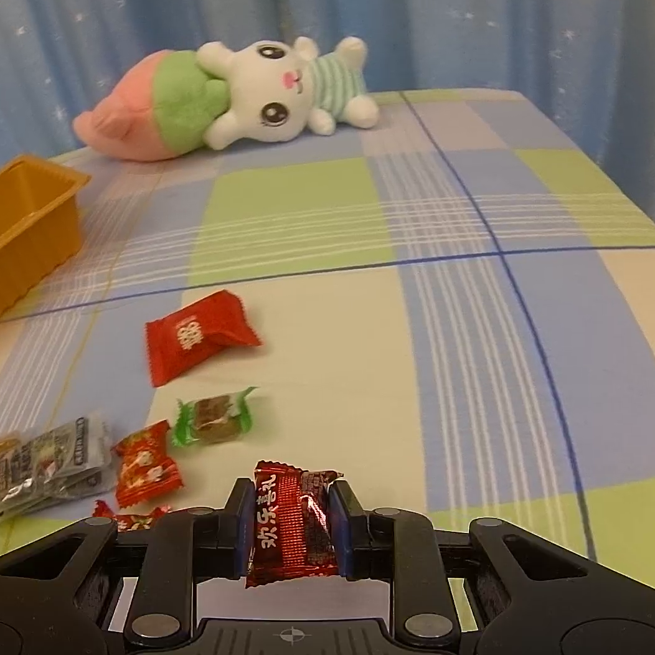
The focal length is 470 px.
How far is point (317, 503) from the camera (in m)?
0.130
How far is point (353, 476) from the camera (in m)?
0.206
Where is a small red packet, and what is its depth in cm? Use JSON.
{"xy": [207, 327], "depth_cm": 25.6}
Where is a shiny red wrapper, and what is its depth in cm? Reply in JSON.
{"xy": [291, 546], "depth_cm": 12.2}
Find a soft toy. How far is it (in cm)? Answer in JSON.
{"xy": [284, 88], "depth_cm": 41.0}
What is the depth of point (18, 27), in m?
0.494
